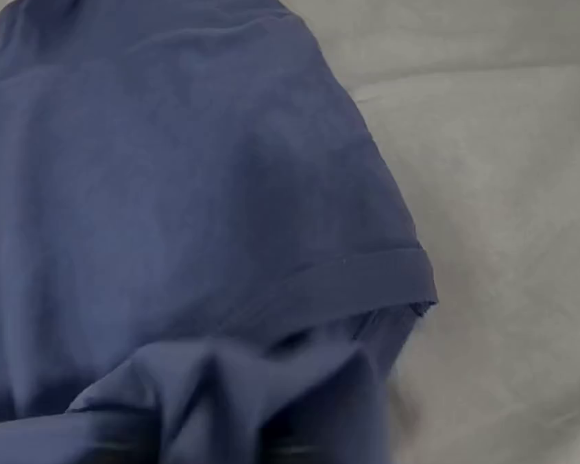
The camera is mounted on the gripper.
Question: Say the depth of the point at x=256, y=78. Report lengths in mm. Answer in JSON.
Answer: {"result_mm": 163}

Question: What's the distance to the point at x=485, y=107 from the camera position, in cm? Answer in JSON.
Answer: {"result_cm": 17.9}

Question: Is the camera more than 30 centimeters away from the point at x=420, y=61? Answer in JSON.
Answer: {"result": false}

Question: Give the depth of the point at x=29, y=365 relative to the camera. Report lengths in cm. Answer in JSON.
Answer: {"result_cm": 11.6}

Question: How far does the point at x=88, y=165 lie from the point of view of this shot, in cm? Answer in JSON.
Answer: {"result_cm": 14.9}

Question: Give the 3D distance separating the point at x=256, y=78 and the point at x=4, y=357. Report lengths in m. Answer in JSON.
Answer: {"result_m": 0.160}

